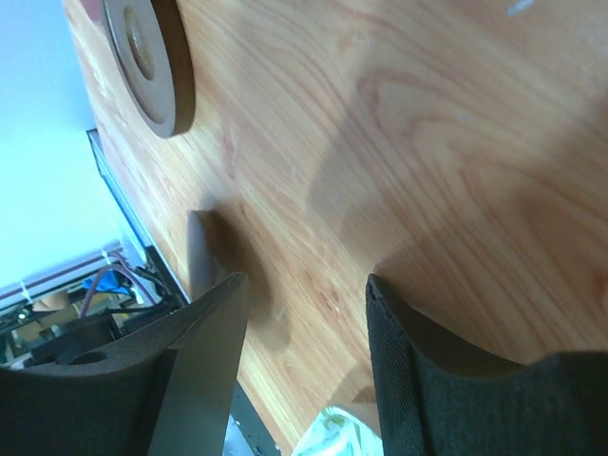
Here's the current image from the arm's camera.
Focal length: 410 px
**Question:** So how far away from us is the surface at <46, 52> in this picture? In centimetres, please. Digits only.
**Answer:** 47.7

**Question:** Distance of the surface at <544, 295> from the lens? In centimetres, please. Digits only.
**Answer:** 9.3

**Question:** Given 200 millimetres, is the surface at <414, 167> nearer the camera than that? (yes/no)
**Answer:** Yes.

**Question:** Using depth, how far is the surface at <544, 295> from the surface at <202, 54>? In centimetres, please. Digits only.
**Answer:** 17.3

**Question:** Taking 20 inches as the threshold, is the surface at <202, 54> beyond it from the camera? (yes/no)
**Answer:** No.

